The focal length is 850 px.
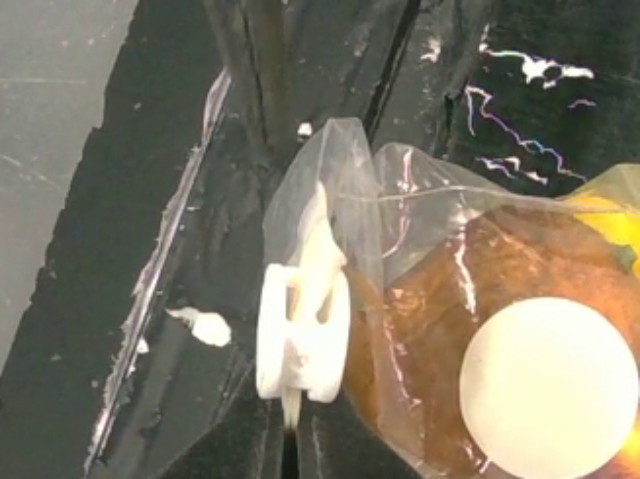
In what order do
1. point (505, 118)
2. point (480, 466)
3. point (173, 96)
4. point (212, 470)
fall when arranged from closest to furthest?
point (212, 470)
point (480, 466)
point (505, 118)
point (173, 96)

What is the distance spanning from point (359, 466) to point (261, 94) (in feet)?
0.227

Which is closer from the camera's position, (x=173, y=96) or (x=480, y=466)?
(x=480, y=466)

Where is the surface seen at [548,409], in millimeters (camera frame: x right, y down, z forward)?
(36, 27, 134)

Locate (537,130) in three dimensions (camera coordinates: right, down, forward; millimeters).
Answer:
(83, -41, 326)

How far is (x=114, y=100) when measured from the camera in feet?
1.236

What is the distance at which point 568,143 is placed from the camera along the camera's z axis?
32.2 cm

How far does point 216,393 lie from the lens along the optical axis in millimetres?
344

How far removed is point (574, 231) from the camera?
0.161 meters

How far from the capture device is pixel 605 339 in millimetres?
137

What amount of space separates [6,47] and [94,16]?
47 millimetres

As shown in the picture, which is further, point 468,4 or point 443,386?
point 468,4

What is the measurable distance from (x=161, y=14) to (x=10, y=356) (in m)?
0.165

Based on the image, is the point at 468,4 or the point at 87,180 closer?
the point at 468,4

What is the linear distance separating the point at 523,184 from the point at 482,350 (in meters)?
0.198

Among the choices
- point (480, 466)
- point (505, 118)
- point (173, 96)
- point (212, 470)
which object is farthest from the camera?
point (173, 96)

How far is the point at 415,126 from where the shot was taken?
0.343 m

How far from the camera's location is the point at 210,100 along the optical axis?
14.24 inches

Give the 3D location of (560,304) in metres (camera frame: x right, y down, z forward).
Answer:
(0.039, 0.011, 0.138)

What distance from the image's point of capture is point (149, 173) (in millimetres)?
366

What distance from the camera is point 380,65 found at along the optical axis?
1.153 ft

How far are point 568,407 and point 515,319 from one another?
0.053ft
